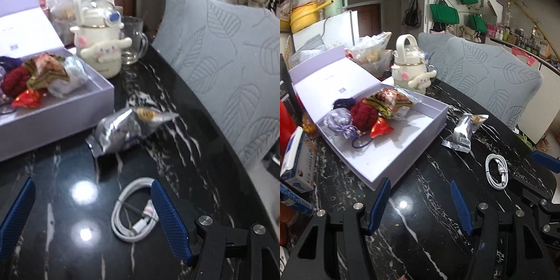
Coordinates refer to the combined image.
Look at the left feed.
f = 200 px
From the lens, the silver foil packet at pixel 127,127 is about 253mm away.
The depth of the spot at 123,94 is 373mm.
From the viewpoint of this photo, the spot at 62,76 is 292mm away.
